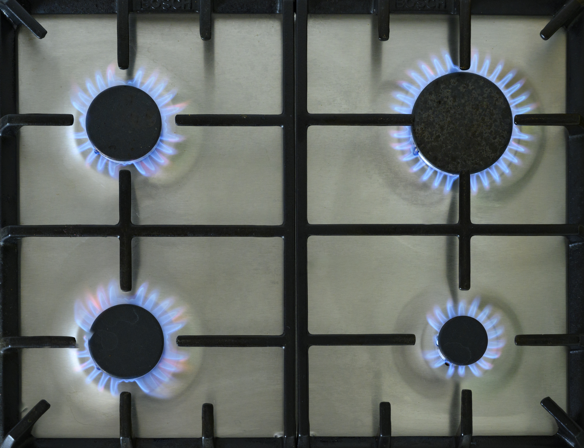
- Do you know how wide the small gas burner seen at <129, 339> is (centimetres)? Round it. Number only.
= 10
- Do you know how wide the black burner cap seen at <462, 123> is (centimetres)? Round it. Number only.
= 9
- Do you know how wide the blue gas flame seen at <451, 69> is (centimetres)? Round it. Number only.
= 13
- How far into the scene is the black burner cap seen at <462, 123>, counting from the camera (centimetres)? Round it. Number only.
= 55
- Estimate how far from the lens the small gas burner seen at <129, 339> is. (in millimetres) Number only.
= 546
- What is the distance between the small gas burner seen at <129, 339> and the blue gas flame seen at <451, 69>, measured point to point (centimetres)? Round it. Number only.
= 39
